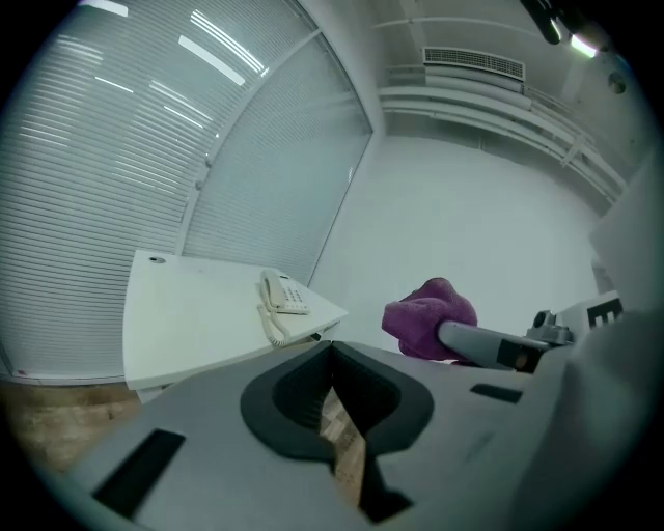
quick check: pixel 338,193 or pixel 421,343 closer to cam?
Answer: pixel 421,343
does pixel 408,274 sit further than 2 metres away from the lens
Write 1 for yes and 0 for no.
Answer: 0
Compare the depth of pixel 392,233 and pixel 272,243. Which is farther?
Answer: pixel 392,233
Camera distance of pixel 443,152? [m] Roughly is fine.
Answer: 1.2 metres
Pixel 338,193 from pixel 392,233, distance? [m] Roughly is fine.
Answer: 0.6 metres
